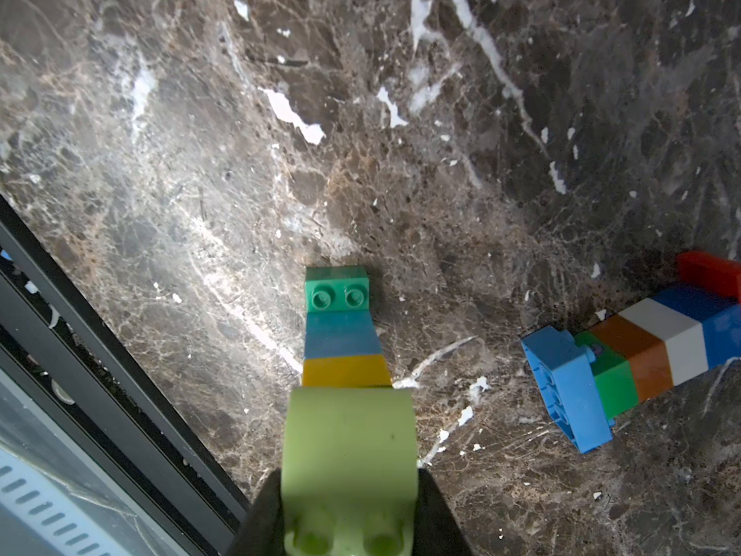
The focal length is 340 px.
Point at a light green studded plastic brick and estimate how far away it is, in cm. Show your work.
Location: (350, 430)
Endpoints: (282, 485), (417, 485)
Apparent size = 417 - 282 = 135 px
Physical size ~ 3.1 cm
Depth = focal length * physical size / apparent size = 340 * 3.1 / 135 = 7.8 cm
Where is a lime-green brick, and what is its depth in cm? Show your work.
Location: (610, 367)
Endpoints: (594, 376), (628, 362)
Apparent size = sqrt((628 - 594)**2 + (376 - 362)**2) = 37 px
Physical size ~ 1.9 cm
Depth = focal length * physical size / apparent size = 340 * 1.9 / 37 = 17.5 cm
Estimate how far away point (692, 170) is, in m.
0.178
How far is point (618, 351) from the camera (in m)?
0.185
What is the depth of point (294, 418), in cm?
8.4
